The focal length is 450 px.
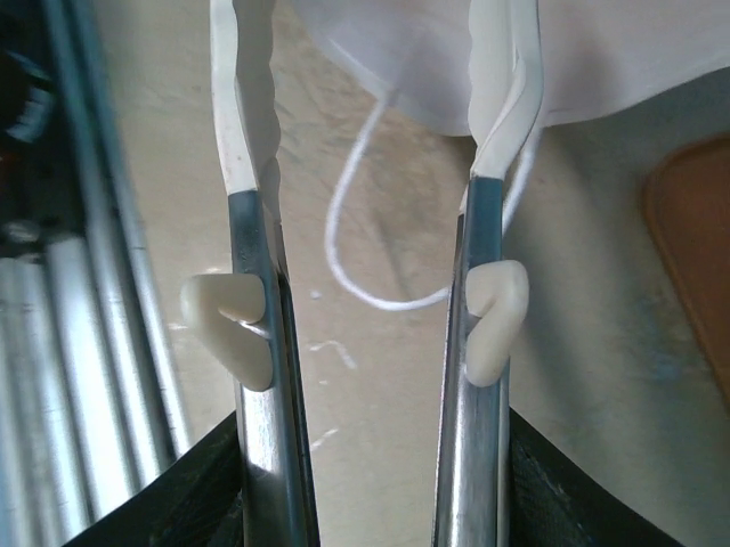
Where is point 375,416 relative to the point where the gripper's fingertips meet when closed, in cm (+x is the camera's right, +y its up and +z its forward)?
(0.4, -4.5, 14.2)

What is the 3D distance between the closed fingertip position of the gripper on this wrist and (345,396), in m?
0.150

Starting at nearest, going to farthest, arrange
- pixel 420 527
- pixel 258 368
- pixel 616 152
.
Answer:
pixel 258 368, pixel 420 527, pixel 616 152

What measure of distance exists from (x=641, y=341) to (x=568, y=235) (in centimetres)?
6.6

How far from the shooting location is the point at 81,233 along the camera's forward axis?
276mm

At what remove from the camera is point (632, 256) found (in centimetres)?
23.7

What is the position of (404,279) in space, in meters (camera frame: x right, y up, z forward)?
(0.022, -0.005, 0.249)

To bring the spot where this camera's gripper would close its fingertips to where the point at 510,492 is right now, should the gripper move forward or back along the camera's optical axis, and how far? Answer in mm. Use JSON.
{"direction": "back", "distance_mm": 21}

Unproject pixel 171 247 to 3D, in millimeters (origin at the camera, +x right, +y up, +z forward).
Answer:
(-116, 14, 268)

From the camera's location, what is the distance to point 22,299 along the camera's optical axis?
0.273m

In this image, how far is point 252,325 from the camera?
0.263 feet

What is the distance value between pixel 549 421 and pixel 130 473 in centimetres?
22.8

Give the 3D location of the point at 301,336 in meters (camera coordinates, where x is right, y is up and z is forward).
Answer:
(-0.035, -0.037, 0.249)

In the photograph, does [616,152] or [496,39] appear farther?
[616,152]

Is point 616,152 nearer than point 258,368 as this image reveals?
No

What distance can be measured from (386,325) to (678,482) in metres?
0.162

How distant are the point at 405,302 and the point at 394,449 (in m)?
0.078

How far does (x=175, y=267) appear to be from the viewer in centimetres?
26.6

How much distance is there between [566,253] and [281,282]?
19.9 centimetres

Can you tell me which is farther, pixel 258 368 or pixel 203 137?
pixel 203 137

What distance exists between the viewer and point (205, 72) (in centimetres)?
28.8

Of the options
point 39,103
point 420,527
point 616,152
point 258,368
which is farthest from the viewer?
point 39,103

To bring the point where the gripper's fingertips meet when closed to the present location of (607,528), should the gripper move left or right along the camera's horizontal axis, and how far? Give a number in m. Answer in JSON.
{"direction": "right", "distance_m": 0.027}

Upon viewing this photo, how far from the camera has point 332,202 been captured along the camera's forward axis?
262 mm

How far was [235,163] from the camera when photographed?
3.55 inches

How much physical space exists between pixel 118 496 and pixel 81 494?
0.072ft

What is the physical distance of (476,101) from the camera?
0.330 feet
